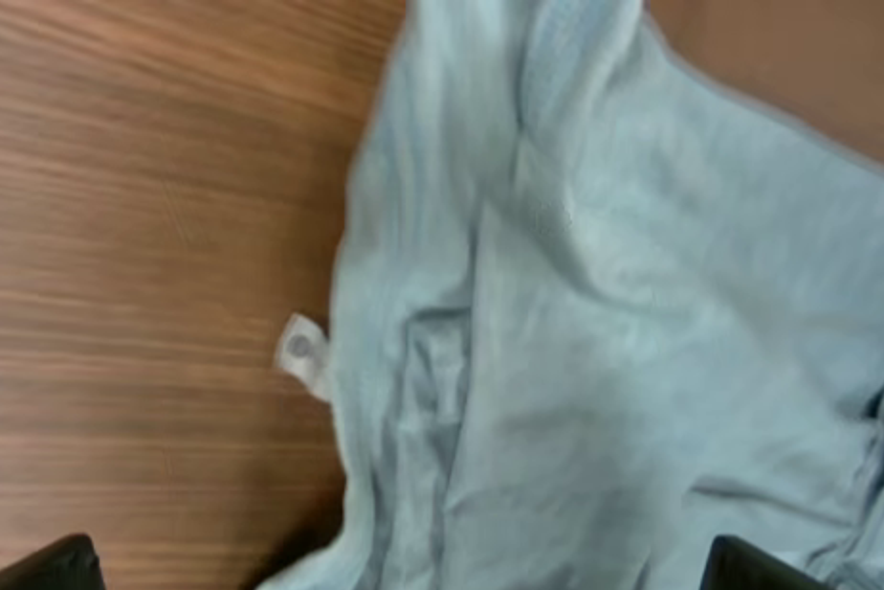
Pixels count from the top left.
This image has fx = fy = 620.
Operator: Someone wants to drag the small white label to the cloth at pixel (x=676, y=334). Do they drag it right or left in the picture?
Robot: right
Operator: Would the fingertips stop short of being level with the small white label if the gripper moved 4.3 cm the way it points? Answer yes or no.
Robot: yes
